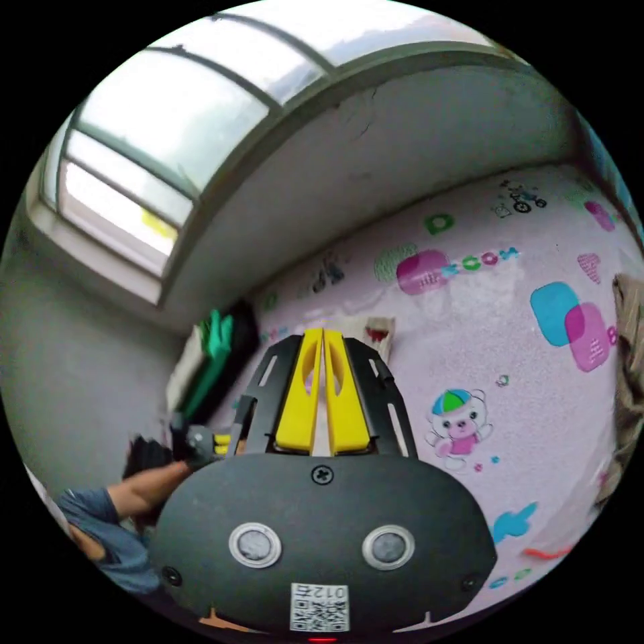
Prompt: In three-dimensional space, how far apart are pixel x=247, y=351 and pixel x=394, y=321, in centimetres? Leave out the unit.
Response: 51.3

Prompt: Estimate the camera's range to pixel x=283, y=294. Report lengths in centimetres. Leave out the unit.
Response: 69.4

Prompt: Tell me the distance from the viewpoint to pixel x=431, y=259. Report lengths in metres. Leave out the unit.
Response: 0.369

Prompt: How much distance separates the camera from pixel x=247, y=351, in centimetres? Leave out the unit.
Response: 64.6

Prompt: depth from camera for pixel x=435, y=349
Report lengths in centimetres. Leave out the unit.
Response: 29.9

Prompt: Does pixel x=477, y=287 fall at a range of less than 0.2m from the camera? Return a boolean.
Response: false

